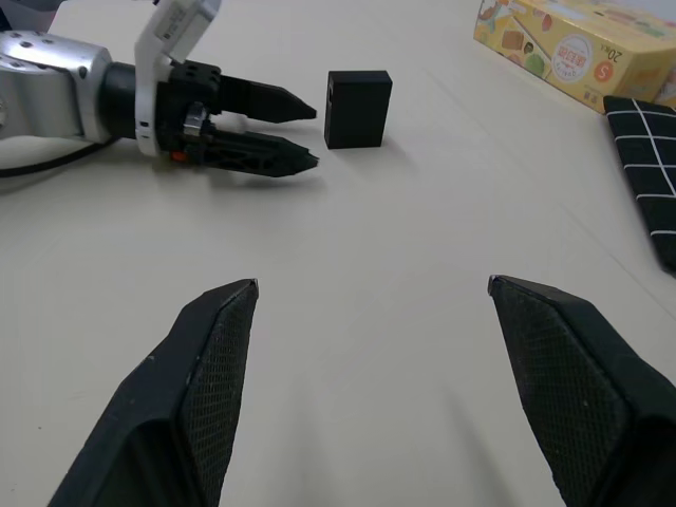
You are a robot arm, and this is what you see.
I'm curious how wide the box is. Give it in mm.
46
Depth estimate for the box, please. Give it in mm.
302
